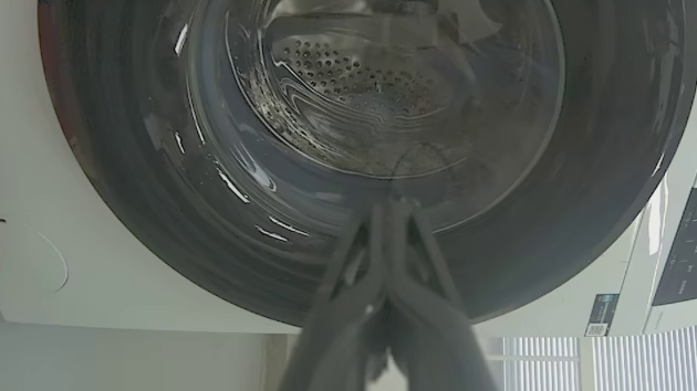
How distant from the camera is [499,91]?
0.45 m

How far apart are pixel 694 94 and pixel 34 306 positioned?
0.71m

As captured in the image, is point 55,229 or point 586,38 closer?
point 586,38

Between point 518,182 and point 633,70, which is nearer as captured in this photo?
point 633,70

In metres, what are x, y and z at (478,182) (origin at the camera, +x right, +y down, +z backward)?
(0.119, -0.011, -0.494)

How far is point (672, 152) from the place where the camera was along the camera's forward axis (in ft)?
1.34

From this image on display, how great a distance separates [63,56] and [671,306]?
620mm

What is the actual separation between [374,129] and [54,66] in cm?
26.5

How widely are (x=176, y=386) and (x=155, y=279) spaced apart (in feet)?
2.18

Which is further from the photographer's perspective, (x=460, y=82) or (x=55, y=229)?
(x=55, y=229)

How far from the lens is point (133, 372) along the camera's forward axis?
3.389ft

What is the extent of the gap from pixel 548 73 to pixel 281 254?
0.29 m

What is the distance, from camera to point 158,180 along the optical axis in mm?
487

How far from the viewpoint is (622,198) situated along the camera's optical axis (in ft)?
1.42

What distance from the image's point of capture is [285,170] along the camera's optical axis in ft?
1.81

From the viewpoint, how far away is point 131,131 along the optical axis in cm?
46.4

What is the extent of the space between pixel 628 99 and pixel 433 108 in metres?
0.17

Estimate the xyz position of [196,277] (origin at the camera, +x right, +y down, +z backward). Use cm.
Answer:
(-14.3, 7.8, -53.8)

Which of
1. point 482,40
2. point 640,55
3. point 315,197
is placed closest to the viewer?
point 640,55

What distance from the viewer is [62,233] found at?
1.943 ft

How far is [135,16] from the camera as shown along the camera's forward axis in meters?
0.42

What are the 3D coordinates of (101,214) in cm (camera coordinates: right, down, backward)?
(-24.3, 1.9, -56.7)

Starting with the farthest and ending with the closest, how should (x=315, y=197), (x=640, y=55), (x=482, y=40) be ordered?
(x=315, y=197)
(x=482, y=40)
(x=640, y=55)
